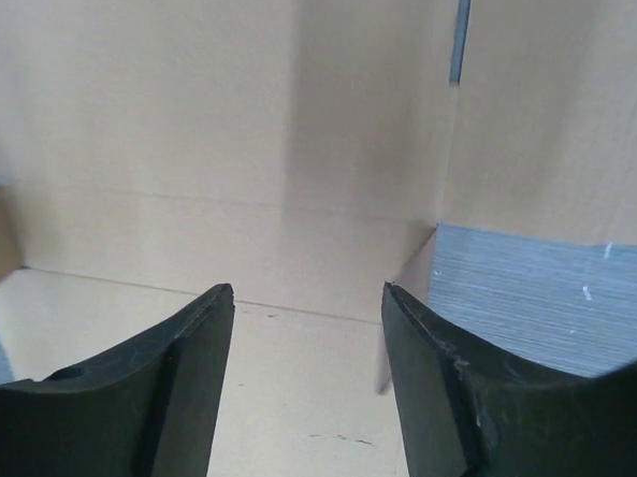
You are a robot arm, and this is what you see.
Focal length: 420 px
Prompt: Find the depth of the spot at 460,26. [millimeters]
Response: Roughly 158 mm from the viewpoint.

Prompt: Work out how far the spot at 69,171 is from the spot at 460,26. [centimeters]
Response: 21.0 cm or so.

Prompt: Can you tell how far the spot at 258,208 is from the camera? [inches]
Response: That's 8.4 in.

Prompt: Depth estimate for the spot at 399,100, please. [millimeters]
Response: I'd estimate 175 mm.

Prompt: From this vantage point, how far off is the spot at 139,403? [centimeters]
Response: Maybe 7.0 cm.

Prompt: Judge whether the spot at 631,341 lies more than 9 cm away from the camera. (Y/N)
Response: Y.

